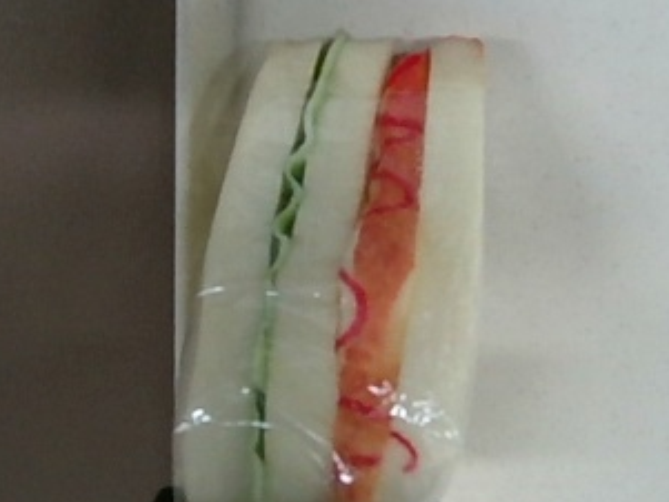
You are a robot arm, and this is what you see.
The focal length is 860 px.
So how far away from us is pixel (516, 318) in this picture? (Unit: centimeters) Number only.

21.0

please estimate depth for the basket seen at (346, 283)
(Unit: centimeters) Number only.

basket not visible

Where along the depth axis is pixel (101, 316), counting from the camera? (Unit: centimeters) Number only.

22.3

